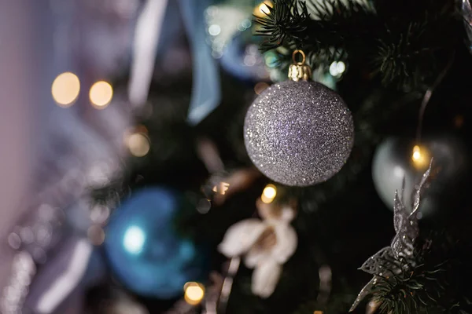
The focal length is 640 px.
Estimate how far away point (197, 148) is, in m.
0.543
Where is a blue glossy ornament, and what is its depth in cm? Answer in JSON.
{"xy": [152, 246], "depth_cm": 47.5}
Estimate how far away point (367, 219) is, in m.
0.468
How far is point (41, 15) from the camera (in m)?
0.631
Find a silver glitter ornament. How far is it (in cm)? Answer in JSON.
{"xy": [299, 130], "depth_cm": 33.7}
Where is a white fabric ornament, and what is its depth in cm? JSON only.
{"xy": [263, 245], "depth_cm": 42.4}
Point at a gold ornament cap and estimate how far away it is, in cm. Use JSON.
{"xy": [299, 68], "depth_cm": 35.3}
